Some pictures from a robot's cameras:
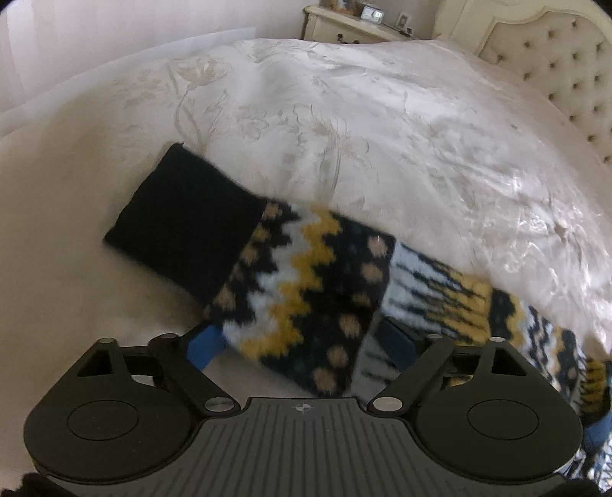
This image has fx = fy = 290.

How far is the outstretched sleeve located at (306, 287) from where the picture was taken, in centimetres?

Approximately 13.6 cm

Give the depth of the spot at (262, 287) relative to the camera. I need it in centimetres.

Approximately 13.1 cm

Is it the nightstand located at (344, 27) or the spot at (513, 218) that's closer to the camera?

The spot at (513, 218)

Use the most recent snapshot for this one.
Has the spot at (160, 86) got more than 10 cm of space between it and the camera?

Yes

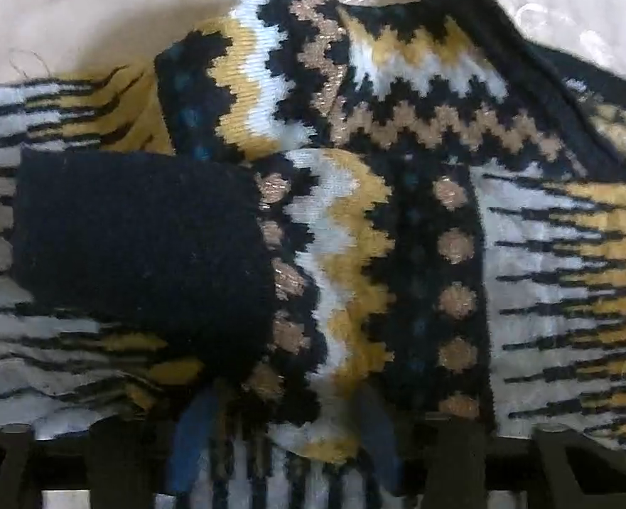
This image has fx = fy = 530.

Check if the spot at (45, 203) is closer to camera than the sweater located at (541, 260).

Yes

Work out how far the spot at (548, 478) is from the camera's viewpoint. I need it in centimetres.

Approximately 7.3 cm

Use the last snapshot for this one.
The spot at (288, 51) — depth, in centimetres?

Approximately 16.4 cm

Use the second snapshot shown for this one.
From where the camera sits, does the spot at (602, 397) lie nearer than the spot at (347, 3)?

Yes

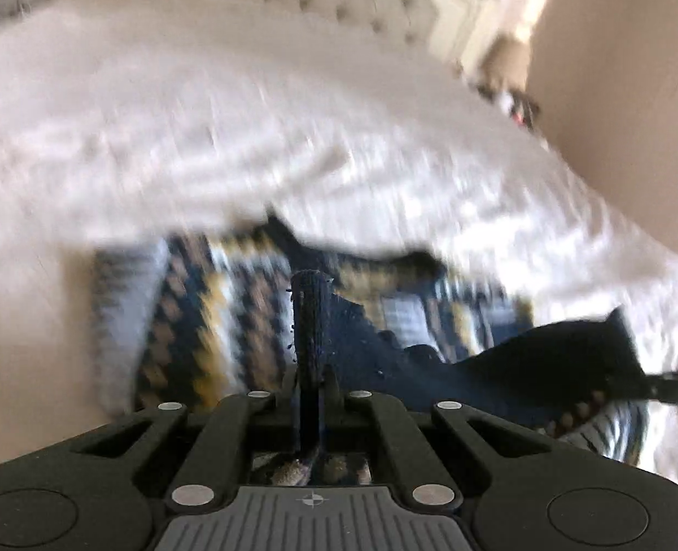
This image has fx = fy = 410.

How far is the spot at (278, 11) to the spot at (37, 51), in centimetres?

Approximately 85.1 cm

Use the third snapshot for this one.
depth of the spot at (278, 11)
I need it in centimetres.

Approximately 114.2 cm

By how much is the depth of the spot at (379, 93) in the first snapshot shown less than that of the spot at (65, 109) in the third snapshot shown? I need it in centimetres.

11.7 cm

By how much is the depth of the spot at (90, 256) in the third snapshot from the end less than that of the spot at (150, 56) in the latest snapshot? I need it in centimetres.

55.0 cm

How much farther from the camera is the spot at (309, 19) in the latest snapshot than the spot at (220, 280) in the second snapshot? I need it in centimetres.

104.7 cm

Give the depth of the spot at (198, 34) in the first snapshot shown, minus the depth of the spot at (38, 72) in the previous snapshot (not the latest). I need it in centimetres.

55.0 cm

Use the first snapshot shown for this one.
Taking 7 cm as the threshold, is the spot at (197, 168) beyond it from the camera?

Yes

